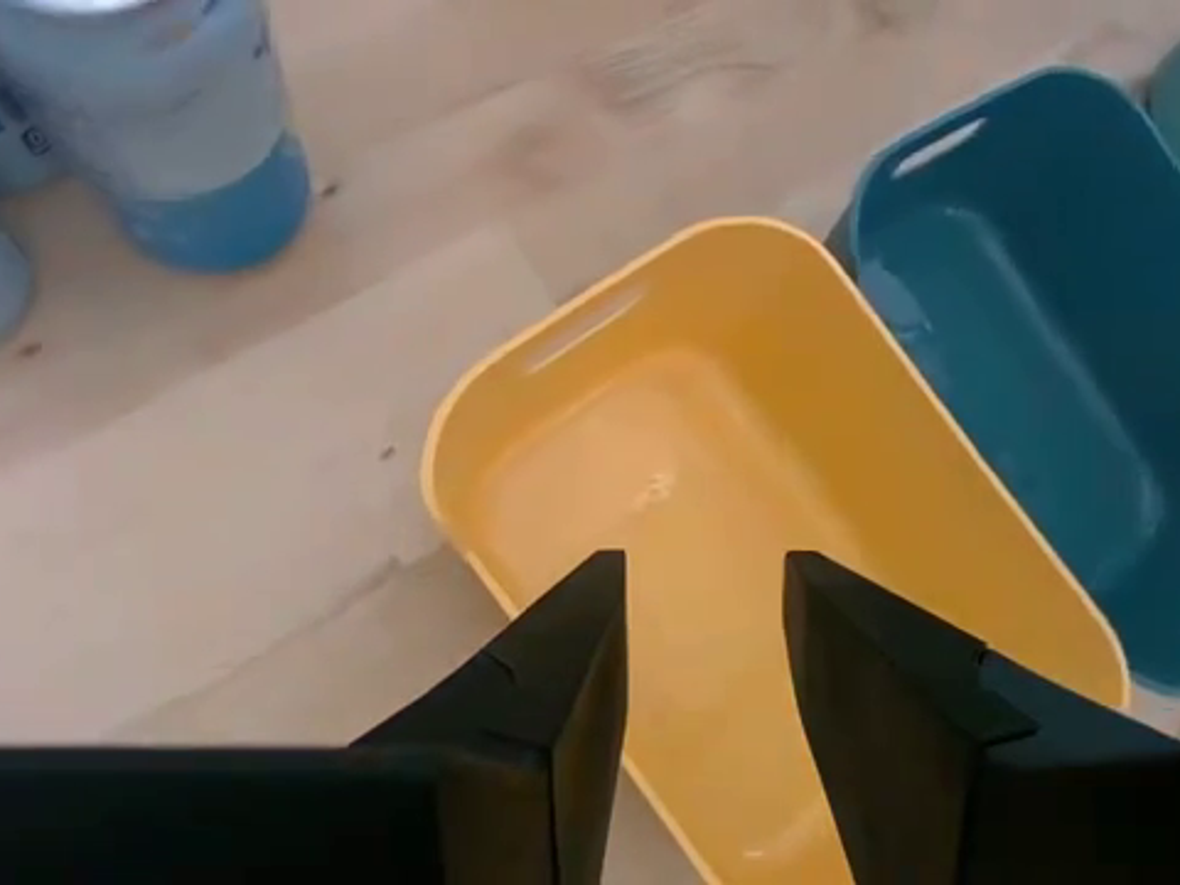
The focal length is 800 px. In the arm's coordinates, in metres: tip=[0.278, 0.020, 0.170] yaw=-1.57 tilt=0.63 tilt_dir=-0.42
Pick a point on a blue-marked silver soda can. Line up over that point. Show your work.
Blue-marked silver soda can: pixel (146, 77)
Where the gripper would land: (516, 615)
Gap right in the picture ≈ -0.102 m
Gap up in the picture ≈ 0.116 m
Picture right, in the arm's axes = (cos(yaw), sin(yaw)) = (cos(-1.57), sin(-1.57)) = (0.001, -1.000)
Picture up, in the arm's axes = (-sin(yaw), cos(yaw)) = (1.000, 0.001)
Move = gap right * picture right + gap up * picture up = -0.102 * (0.001, -1.000) + 0.116 * (1.000, 0.001) = (0.116, 0.102) m
New position = tip + move = (0.278, 0.020) + (0.116, 0.102) = (0.394, 0.122) m
Length of the move = sqrt(0.116^2 + 0.102^2) = 0.154 m
Lined up already (within 0.02 m)? 0.154 >= 0.02, so no
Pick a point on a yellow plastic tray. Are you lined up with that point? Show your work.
Yellow plastic tray: pixel (709, 428)
Where the gripper would land: (516, 615)
Gap right in the picture ≈ 0.073 m
Gap up in the picture ≈ 0.071 m
Picture right, in the arm's axes = (cos(yaw), sin(yaw)) = (cos(-1.57), sin(-1.57)) = (0.001, -1.000)
Picture up, in the arm's axes = (-sin(yaw), cos(yaw)) = (1.000, 0.001)
Move = gap right * picture right + gap up * picture up = 0.073 * (0.001, -1.000) + 0.071 * (1.000, 0.001) = (0.071, -0.073) m
New position = tip + move = (0.278, 0.020) + (0.071, -0.073) = (0.349, -0.053) m
Length of the move = sqrt(0.071^2 + (-0.073)^2) = 0.102 m
Lined up (within 0.02 m)? 0.102 >= 0.02, so no
